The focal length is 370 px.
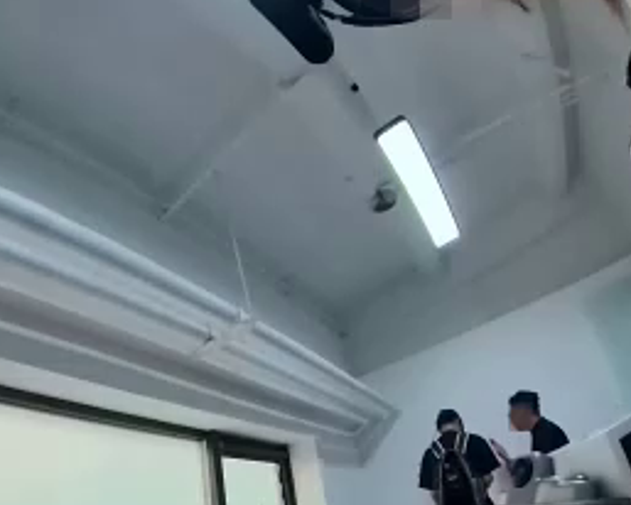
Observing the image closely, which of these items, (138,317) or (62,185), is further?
(62,185)

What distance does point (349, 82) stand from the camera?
2596 mm

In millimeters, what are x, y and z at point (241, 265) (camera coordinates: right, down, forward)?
(-562, 92, 2938)

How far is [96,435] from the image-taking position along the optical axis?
1.46 metres

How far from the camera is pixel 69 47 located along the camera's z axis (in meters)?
1.70

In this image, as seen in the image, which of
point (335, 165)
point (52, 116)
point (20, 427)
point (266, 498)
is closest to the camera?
point (20, 427)

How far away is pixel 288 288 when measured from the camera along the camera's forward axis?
355.1 centimetres

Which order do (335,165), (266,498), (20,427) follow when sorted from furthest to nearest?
(335,165) > (266,498) > (20,427)

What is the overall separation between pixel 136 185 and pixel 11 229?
149.2 centimetres

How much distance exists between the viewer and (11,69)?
62.56 inches

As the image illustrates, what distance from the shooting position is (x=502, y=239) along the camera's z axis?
389.1cm

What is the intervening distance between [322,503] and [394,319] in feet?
6.77

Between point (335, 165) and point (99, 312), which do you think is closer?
point (99, 312)

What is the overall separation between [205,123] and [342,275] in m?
2.00

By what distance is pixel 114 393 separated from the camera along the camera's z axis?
56.16 inches

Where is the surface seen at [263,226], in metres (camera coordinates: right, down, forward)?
(-0.396, -0.210, 3.049)

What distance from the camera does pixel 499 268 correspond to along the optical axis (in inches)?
148.02

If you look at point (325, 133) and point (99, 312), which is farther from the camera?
point (325, 133)

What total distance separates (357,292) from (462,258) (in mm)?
1114

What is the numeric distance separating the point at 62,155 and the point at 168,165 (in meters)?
0.69

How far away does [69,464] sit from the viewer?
123.1 centimetres

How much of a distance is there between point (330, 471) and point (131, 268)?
2.41 metres

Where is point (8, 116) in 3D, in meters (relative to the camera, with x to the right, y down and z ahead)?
(-1.467, -0.847, 1.560)
